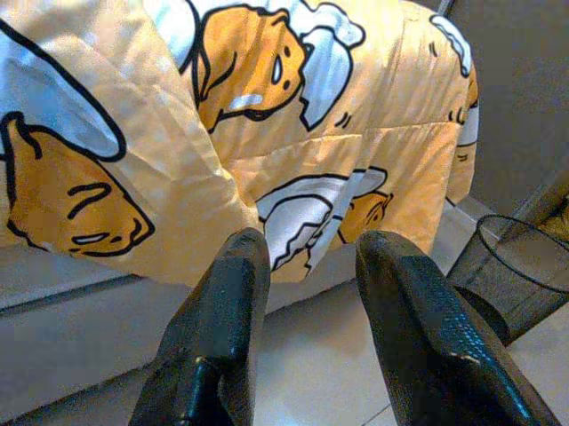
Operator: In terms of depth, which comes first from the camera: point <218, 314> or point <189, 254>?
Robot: That's point <218, 314>.
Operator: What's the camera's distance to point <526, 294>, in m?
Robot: Roughly 0.743 meters.
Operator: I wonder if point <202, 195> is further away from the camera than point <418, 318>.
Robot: yes
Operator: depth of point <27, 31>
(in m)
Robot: Roughly 0.237 meters from the viewpoint.
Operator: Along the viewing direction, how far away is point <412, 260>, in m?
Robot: 0.076 meters, roughly.
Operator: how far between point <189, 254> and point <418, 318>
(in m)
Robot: I get 0.348 meters.
